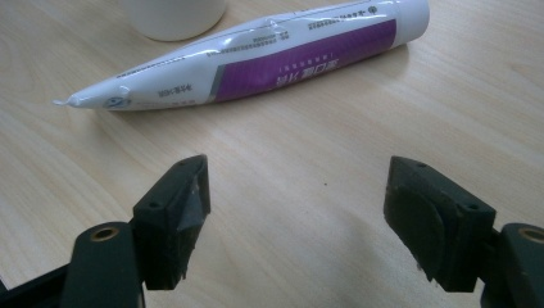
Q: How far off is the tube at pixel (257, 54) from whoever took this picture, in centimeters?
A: about 14.6cm
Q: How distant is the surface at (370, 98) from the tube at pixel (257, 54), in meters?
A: about 0.068m
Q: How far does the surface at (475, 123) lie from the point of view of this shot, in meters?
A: about 0.148m
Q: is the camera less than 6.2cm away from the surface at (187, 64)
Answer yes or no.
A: no
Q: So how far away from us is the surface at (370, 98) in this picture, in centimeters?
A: about 15.9cm
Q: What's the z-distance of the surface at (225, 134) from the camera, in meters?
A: about 0.151m
